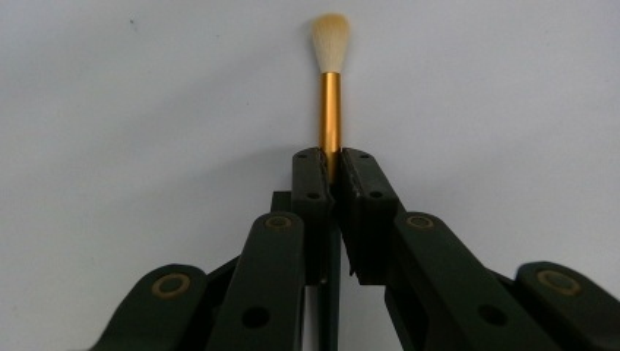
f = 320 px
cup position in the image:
Not in frame
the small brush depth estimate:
10 cm
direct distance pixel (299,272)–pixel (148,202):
7 cm
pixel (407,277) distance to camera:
7 cm
